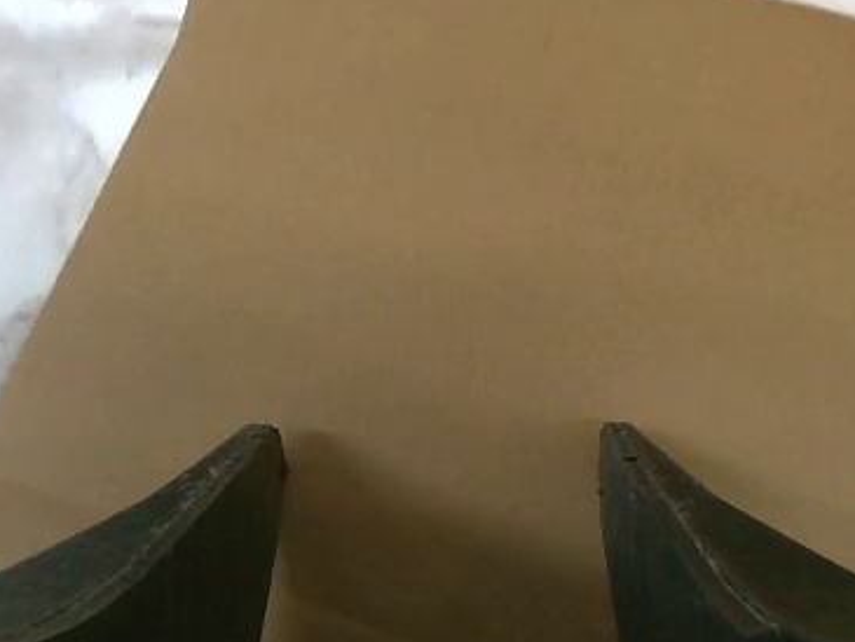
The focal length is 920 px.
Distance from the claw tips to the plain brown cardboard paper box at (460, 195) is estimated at 5cm.
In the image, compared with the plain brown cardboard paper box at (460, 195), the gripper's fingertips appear lower.
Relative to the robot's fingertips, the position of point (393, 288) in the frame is higher.
